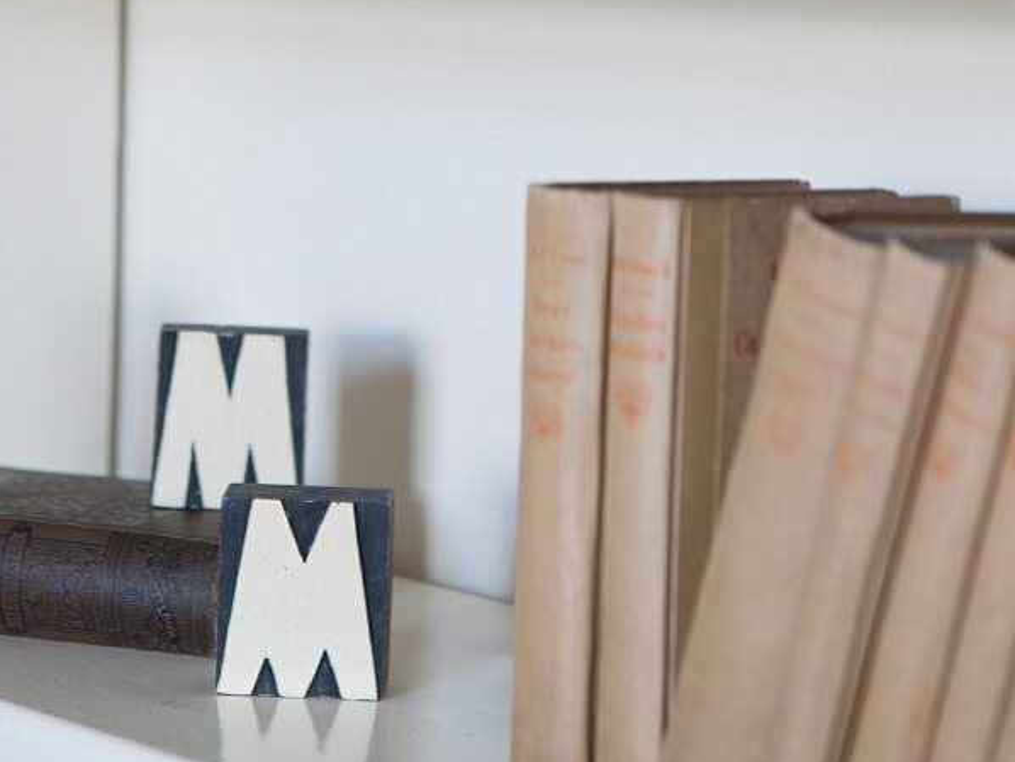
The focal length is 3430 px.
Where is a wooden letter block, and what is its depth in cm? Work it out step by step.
Location: (304, 593)
Opposite edges: (297, 696), (311, 487)
Apparent size = sqrt((311 - 297)^2 + (696 - 487)^2) = 209 px
True size ≈ 7.7 cm
Depth = focal length * true size / apparent size = 3430 * 7.7 / 209 = 126.4 cm
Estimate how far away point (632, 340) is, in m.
1.100
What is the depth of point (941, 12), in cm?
132.3
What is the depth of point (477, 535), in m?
1.482
